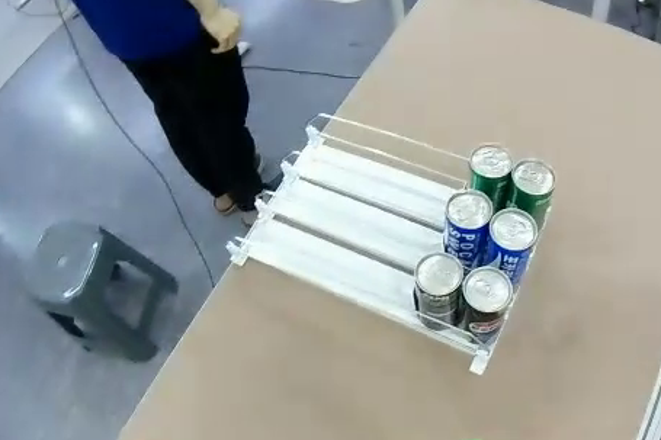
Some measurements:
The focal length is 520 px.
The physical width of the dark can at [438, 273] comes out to 5.0 cm.
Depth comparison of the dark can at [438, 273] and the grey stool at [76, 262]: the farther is the grey stool.
